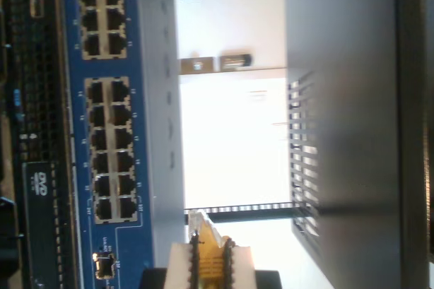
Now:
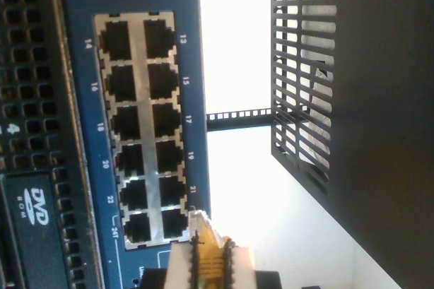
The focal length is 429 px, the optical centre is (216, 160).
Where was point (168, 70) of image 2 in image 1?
[124, 108]
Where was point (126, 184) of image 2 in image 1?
[97, 178]
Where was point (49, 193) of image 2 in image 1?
[48, 175]
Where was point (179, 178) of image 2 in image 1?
[130, 176]
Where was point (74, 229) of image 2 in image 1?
[60, 200]
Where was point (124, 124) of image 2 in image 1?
[98, 139]
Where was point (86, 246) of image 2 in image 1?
[67, 212]
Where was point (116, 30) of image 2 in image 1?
[96, 86]
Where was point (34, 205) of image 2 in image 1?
[39, 183]
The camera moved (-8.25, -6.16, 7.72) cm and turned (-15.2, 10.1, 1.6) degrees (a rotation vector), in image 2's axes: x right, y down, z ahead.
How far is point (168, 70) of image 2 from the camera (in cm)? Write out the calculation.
Same point in image 1: (124, 108)
Lens distortion: small
With the camera's turn undone = (124, 108) rotated by (15.2, -10.1, -1.6) degrees = (27, -17)
Parallax in x = 27 - 168 = -141 px
Pixels from centre = 27 - 216 = -189 px
Depth = (focal length * move right - pixels from centre * move ahead) / parallax = (429 * (-8.25) - (-189) * 7.72) / (-141) = (-3539.25 - (-1459.08)) / (-141) = -2080.17 / (-141) = 14.8 cm
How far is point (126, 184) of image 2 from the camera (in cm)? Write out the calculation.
Same point in image 1: (97, 178)
Lens distortion: small
With the camera's turn undone = (97, 178) rotated by (15.2, -10.1, -1.6) degrees = (5, 64)
Parallax in x = 5 - 126 = -121 px
Pixels from centre = 5 - 216 = -211 px
Depth = (focal length * move right - pixels from centre * move ahead) / parallax = (429 * (-8.25) - (-211) * 7.72) / (-121) = (-3539.25 - (-1628.92)) / (-121) = -1910.33 / (-121) = 15.8 cm
